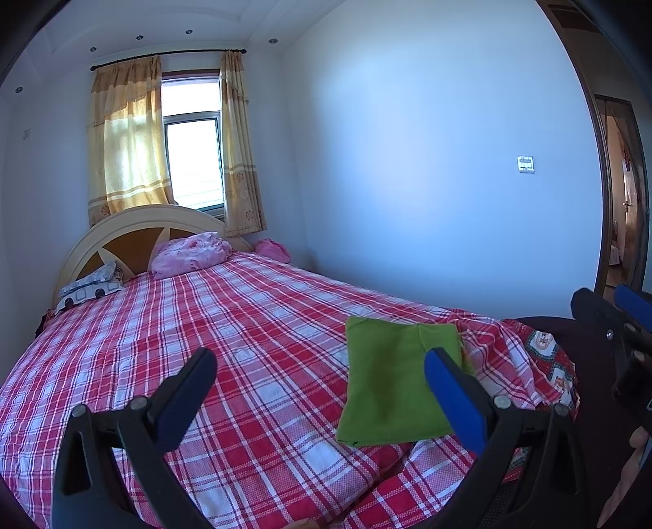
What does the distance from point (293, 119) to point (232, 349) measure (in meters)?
2.342

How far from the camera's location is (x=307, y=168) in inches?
85.93

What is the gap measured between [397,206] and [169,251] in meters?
1.571

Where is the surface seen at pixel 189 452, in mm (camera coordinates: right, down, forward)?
(-190, 256, 266)

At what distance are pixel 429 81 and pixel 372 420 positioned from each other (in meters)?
1.588

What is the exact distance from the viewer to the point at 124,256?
1492 mm

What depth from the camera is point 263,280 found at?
42.21 inches

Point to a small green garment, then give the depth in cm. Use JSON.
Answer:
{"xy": [391, 387], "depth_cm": 31.6}

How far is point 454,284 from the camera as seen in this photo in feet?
4.401

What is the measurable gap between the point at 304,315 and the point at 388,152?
127.5 cm

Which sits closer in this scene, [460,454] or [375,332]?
[460,454]

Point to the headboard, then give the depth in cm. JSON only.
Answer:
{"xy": [135, 228], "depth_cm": 150.7}

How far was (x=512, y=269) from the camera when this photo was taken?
1.005m

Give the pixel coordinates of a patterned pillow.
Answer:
(93, 289)

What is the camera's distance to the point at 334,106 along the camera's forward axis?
5.399 feet

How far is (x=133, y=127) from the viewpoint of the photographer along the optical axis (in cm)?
132.5

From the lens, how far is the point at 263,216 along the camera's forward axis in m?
2.117

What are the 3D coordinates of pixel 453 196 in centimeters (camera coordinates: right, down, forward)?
(74.2, -45.3, 118.2)

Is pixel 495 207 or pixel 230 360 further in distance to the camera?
pixel 495 207

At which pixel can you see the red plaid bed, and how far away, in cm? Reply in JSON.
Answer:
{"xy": [245, 350], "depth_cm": 54.8}

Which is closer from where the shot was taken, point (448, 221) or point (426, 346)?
point (426, 346)
